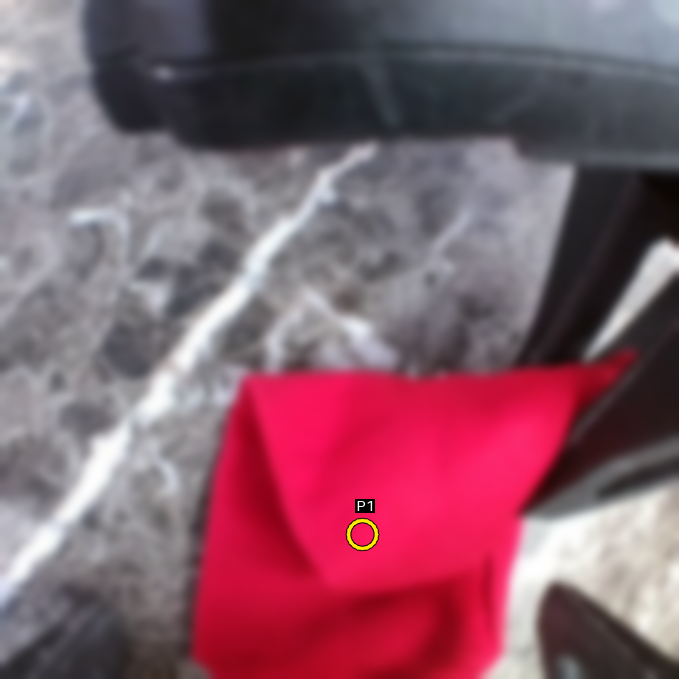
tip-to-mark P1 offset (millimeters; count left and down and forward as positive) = -5, -23, 1
